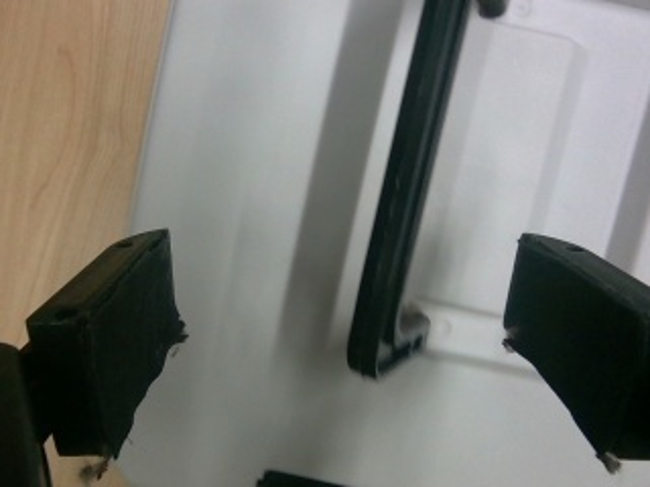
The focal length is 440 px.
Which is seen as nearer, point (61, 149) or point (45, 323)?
point (45, 323)

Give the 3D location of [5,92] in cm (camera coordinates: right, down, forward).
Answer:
(-19.1, -9.1, 24.9)

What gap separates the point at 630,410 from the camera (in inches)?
2.88

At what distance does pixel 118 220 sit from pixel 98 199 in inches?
0.68

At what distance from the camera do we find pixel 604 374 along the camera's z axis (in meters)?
0.078

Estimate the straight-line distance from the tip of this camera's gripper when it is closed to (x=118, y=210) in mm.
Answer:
194

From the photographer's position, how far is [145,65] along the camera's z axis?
252 mm

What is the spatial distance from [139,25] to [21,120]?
0.299 ft

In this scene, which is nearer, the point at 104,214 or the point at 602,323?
the point at 602,323

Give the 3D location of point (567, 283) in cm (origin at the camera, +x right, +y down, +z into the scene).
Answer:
(4.6, 0.7, 8.6)

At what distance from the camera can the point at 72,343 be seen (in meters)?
0.064

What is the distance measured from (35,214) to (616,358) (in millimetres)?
289

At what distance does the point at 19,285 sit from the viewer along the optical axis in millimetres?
258

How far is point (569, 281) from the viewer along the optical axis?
8.5cm

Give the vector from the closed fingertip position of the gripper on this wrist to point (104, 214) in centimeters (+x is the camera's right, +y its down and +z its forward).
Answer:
(-13.7, -2.4, 14.4)

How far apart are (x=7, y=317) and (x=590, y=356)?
304mm

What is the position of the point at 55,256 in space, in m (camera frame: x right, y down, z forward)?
(-0.164, 0.008, 0.257)

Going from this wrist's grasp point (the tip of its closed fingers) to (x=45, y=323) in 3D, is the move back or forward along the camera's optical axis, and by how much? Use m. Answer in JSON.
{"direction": "back", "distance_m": 0.050}

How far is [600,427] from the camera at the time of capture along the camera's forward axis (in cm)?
7.8

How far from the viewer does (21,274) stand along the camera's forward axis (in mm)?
257

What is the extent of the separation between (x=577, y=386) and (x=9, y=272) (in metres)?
0.296

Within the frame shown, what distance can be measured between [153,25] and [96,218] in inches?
4.69

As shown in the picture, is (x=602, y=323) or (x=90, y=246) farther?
(x=90, y=246)

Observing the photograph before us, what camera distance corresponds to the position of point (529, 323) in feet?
0.319

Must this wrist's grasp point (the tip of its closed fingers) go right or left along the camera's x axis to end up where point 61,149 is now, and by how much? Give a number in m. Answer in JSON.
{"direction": "left", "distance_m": 0.161}
